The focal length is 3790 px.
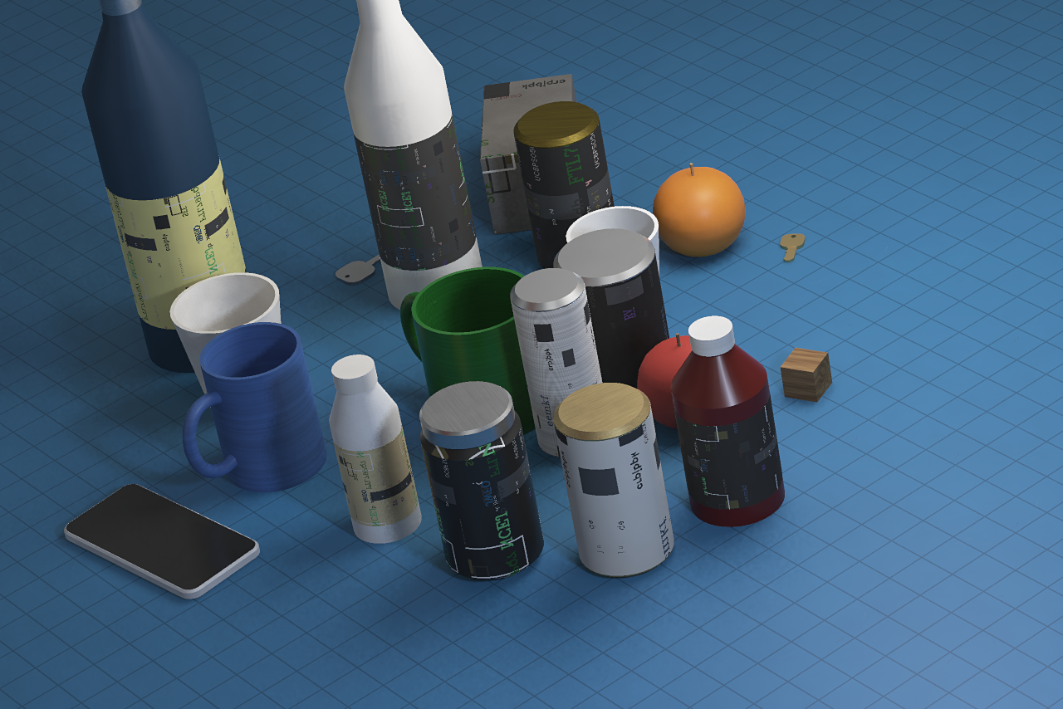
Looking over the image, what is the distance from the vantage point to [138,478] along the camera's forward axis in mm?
2780

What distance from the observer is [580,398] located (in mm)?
2552

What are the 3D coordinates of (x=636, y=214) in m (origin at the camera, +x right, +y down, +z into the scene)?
(0.078, -0.104, 2.826)

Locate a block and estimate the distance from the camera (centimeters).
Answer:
(805, 374), 271.2 centimeters

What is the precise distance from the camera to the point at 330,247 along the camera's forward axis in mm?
3013

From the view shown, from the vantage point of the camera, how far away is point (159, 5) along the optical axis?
3422 millimetres

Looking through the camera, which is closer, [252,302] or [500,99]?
[252,302]

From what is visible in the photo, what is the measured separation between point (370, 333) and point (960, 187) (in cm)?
47.1

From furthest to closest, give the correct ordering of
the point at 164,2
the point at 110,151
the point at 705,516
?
the point at 164,2, the point at 110,151, the point at 705,516

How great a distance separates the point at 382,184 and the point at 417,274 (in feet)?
0.264

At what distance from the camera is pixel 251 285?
2.833 meters

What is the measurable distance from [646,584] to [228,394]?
344mm

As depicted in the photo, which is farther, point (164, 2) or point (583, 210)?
point (164, 2)

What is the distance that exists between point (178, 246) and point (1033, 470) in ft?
2.189

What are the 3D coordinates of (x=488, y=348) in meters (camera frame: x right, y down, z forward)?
(-0.031, -0.004, 2.700)

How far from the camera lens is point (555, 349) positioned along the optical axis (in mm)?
2655

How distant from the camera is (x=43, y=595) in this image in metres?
2.674

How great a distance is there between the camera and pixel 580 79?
3.180 metres

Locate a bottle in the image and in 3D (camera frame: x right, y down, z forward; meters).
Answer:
[726, 429], at (0.132, 0.051, 2.566)
